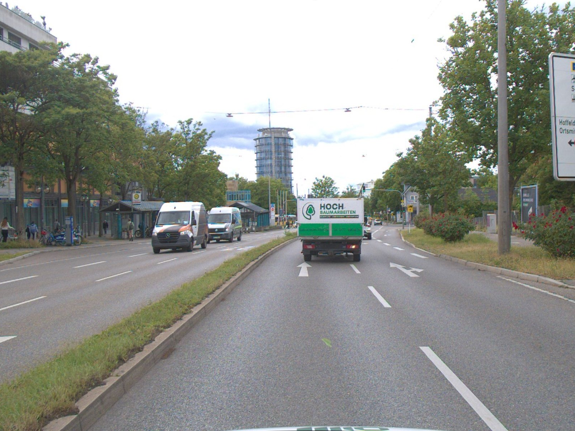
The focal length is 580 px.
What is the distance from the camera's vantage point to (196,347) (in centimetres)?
690

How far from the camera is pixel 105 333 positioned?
717 centimetres

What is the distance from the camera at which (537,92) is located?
18306 millimetres

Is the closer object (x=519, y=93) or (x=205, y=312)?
(x=205, y=312)

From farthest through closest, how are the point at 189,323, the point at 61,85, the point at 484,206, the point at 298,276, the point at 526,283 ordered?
the point at 484,206
the point at 61,85
the point at 298,276
the point at 526,283
the point at 189,323

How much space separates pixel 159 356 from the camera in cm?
608

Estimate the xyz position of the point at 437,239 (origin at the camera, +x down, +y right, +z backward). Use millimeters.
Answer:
(1325, 8766, -33460)

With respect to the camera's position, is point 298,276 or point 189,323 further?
point 298,276

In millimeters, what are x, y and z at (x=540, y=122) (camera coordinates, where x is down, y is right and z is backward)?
(-3046, 8681, -19567)

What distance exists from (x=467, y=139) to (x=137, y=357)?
17.6 metres

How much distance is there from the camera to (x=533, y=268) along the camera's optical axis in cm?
1468

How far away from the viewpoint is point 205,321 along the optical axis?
8.56 metres

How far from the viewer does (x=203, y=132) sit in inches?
3006

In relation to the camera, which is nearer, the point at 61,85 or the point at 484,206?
the point at 61,85

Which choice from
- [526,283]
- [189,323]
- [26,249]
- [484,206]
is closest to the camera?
[189,323]

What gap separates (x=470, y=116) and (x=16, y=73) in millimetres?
25323

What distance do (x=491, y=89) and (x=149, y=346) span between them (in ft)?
58.4

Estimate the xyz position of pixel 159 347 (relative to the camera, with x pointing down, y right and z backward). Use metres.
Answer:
(1.34, -1.36, -6.23)

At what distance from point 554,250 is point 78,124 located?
29123 mm

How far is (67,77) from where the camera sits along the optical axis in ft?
118

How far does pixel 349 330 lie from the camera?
7763 millimetres

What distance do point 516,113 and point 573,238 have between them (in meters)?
6.52

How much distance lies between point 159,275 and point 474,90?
12730mm
